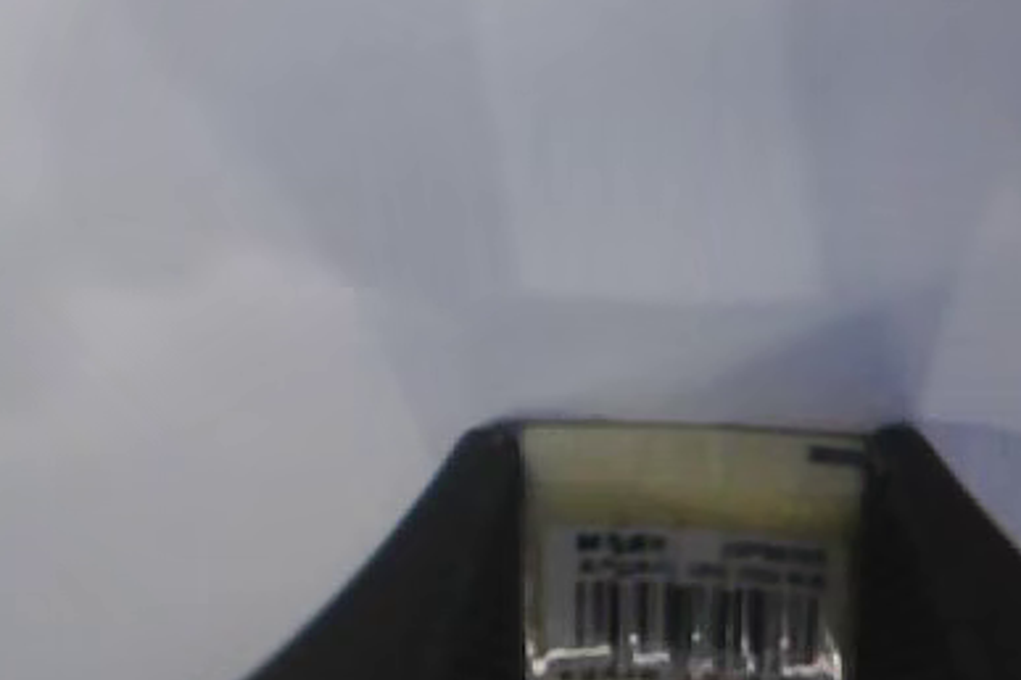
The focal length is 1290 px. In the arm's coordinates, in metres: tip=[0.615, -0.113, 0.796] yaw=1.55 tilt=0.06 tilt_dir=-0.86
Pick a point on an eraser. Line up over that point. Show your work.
Eraser: pixel (687, 604)
Spot straight below the gripper: (683, 465)
Gap right in the image: about 0.000 m
Gap up in the image: about -0.005 m
Image right, in the arm's axes = (cos(yaw), sin(yaw)) = (cos(1.55), sin(1.55)) = (0.021, 1.000)
Image up, in the arm's axes = (-sin(yaw), cos(yaw)) = (-1.000, 0.021)
Move = gap right * image right + gap up * image up = 0.000 * (0.021, 1.000) + (-0.005) * (-1.000, 0.021) = (0.005, 0.000) m
Target = tip + move = (0.615, -0.113) + (0.005, 0.000) = (0.620, -0.113) m
Distance to move = sqrt(0.005^2 + 0.000^2) = 0.005 m
Lined up to begin with (within 0.02 m)? 0.005 < 0.02, so yes
